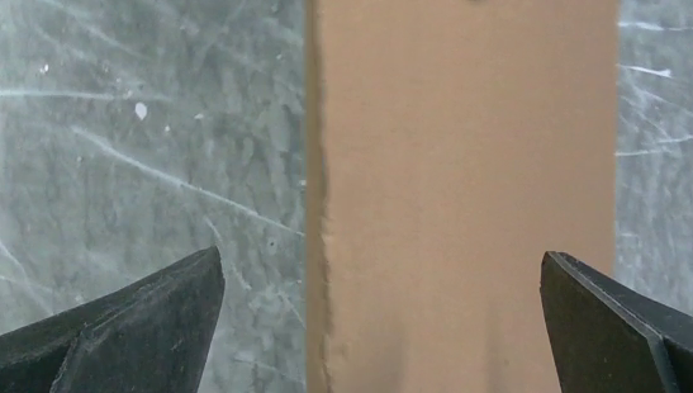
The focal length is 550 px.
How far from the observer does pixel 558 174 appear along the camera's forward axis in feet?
0.874

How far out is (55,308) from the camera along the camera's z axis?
0.905 feet

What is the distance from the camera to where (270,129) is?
0.320m

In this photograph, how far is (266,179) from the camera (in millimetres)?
317

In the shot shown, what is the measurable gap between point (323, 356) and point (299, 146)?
0.633ft

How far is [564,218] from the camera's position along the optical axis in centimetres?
27.2

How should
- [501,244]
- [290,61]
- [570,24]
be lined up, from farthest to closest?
[290,61], [570,24], [501,244]

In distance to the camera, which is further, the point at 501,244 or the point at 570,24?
the point at 570,24

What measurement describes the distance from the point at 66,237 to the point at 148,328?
0.196 m

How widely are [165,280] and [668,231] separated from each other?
0.434 m

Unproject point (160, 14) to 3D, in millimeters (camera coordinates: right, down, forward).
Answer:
(-99, -98, 306)

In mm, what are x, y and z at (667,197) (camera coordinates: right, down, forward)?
(268, 1, 433)

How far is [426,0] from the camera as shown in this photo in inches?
7.24

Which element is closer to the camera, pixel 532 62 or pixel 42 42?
pixel 532 62

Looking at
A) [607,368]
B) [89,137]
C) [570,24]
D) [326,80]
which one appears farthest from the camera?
[89,137]

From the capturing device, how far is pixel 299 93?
32.9 cm

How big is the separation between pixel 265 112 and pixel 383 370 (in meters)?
0.195

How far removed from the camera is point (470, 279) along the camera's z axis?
0.203m

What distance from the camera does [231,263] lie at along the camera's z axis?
306 mm

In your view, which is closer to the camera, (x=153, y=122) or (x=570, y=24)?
(x=570, y=24)

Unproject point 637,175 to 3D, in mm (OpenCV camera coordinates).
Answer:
(236, -17, 423)

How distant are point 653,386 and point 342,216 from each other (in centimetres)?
9.1

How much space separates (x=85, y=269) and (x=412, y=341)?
0.183 meters
